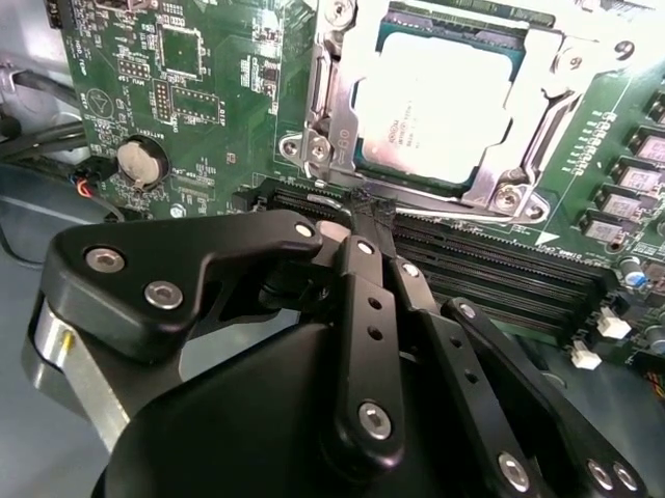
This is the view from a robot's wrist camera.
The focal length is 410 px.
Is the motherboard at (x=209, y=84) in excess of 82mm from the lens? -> Yes
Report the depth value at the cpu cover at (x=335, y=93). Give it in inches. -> Roughly 5.4in.
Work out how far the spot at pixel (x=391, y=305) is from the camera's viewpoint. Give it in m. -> Somewhere near 0.096m.
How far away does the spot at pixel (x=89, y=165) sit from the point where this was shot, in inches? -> Looks like 7.1in.
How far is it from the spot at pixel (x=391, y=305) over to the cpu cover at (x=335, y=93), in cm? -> Straight line: 7.8cm.
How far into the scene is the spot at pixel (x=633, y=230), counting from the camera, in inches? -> Estimated at 5.7in.
